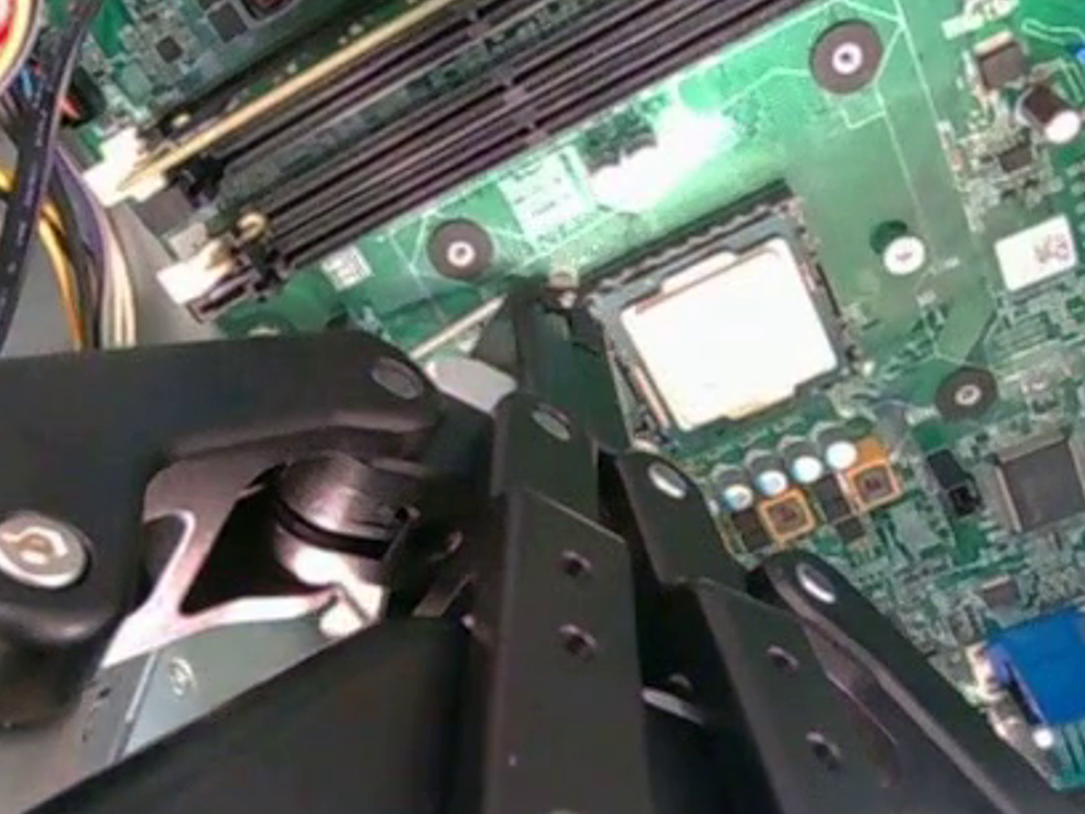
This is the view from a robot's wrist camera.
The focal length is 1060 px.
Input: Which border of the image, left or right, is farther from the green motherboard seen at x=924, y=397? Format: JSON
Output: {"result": "left"}
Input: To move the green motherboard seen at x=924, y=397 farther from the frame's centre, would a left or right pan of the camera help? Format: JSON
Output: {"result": "left"}
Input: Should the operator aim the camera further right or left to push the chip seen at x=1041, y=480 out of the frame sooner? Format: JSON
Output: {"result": "left"}
